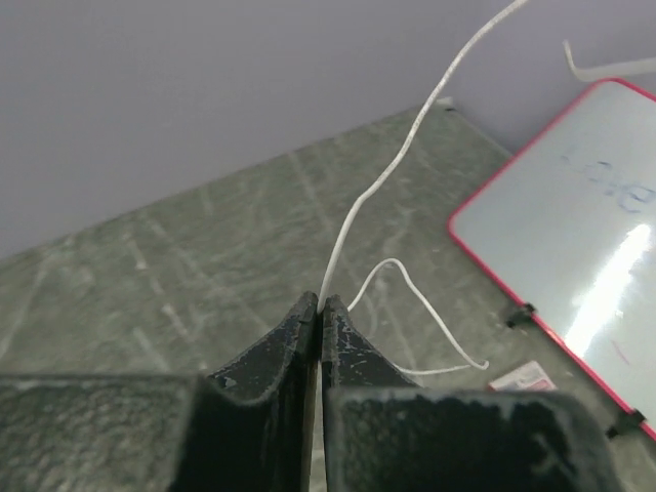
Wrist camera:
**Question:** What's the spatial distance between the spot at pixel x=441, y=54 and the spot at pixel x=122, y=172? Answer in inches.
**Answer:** 21.9 in

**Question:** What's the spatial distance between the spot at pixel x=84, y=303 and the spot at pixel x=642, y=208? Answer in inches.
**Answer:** 25.6 in

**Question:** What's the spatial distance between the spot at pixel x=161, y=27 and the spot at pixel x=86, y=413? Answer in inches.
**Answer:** 20.2 in

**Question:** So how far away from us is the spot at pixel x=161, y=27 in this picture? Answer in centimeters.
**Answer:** 46.0 cm

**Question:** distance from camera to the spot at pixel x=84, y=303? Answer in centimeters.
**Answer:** 50.2 cm

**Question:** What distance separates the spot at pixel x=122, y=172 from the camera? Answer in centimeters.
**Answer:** 55.1 cm

